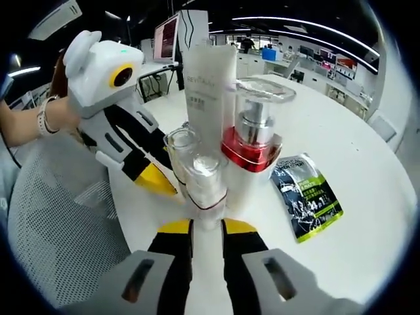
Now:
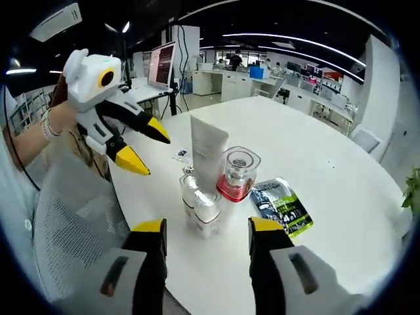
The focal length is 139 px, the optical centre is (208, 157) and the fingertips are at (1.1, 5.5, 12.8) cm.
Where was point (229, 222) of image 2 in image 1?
[243, 204]
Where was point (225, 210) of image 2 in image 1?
[236, 187]
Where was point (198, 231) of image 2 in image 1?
[198, 220]
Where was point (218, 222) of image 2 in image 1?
[224, 207]
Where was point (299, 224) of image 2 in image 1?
[328, 214]
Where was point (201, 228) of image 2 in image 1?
[200, 216]
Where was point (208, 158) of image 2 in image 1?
[208, 104]
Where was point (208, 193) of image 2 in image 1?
[207, 157]
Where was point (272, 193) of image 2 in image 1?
[295, 173]
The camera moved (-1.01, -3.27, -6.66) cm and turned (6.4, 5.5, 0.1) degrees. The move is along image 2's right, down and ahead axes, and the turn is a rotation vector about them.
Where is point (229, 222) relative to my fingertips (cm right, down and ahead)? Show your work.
Same point in image 1: (243, 204)
Lens distortion: small
Corrected for the turn = (243, 204) rotated by (-6.4, -5.5, -0.1) degrees = (230, 221)
Shift in x = 230 - 229 = 1 px, too small to triangulate
Depth by eye ≈ 19.3 cm
Right of the camera ≈ 3.2 cm
Down from the camera ≈ 9.8 cm
Offset = (right, down, depth) - fingertips = (3.2, 9.8, 19.3) - (1.1, 5.5, 12.8) = (2.1, 4.3, 6.5) cm
Between the fingers? no
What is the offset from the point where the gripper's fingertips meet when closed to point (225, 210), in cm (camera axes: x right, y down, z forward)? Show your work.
Same point in image 1: (236, 187)
Lens distortion: small
Corrected for the turn = (236, 187) rotated by (-6.4, -5.5, -0.1) degrees = (223, 203)
Shift in y = 203 - 210 = -7 px, too small to triangulate
Depth by eye ≈ 17.2 cm
Right of the camera ≈ 2.2 cm
Down from the camera ≈ 6.9 cm
Offset = (right, down, depth) - fingertips = (2.2, 6.9, 17.2) - (1.1, 5.5, 12.8) = (1.1, 1.4, 4.4) cm
Between the fingers? no
